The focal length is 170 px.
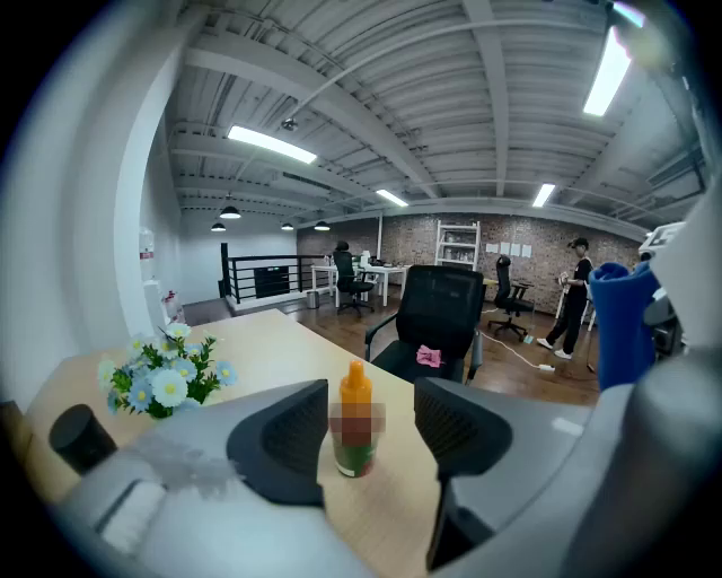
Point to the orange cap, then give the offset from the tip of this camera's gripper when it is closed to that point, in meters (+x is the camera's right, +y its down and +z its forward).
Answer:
(355, 384), offset (-0.018, 0.040, 0.050)

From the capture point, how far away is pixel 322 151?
2585mm

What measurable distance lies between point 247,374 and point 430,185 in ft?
14.215

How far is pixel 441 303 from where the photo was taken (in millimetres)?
990

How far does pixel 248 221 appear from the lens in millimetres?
4843

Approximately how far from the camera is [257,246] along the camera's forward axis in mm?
5185

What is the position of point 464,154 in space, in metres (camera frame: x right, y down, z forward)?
(1.716, -2.409, 2.226)

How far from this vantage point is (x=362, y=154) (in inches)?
105.35

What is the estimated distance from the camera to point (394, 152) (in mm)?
2152

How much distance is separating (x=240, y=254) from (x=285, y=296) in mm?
3059

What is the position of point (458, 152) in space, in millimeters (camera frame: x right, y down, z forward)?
(1616, -2424, 2243)

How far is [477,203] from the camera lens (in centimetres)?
358.8

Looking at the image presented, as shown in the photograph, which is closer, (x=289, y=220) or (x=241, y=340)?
(x=241, y=340)

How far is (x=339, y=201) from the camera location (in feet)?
14.438

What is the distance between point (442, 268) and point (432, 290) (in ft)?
0.522

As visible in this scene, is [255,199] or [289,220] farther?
[289,220]

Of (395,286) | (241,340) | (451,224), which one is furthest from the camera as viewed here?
(395,286)

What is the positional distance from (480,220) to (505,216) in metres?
0.681

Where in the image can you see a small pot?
(158, 378)
